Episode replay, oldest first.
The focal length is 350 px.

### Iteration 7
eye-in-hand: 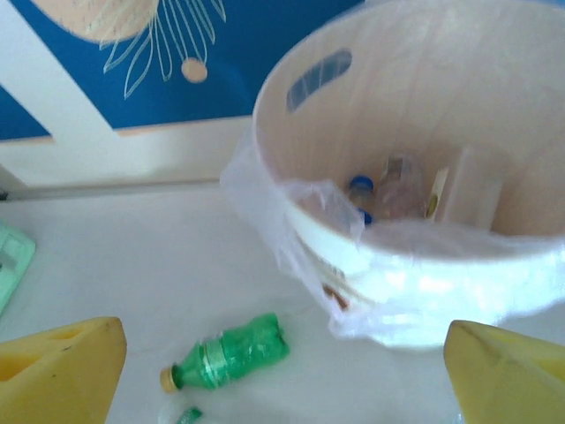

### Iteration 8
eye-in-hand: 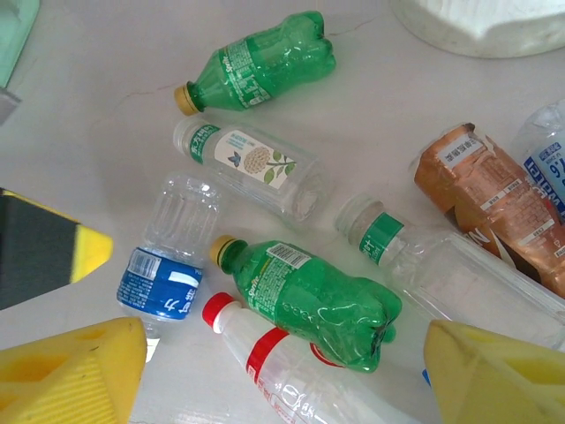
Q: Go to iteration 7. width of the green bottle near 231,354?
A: About 2.1 inches, judging by the image.
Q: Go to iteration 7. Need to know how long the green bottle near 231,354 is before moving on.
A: 6.3 inches, roughly.
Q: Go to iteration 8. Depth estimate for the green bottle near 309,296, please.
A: Roughly 9.2 inches from the viewpoint.
